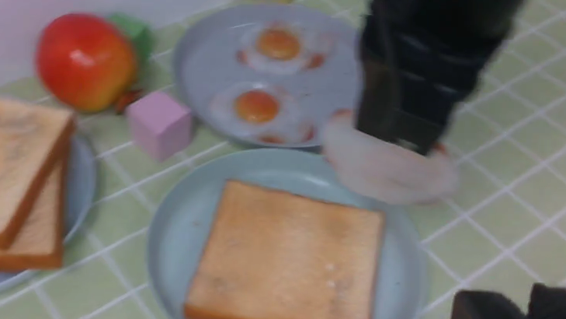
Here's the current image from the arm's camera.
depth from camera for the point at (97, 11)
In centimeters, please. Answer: 59.2 cm
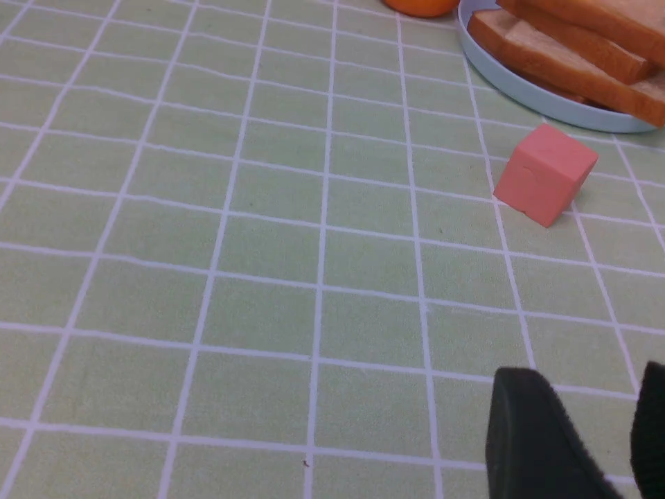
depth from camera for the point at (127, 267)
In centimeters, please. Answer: 25.6 cm
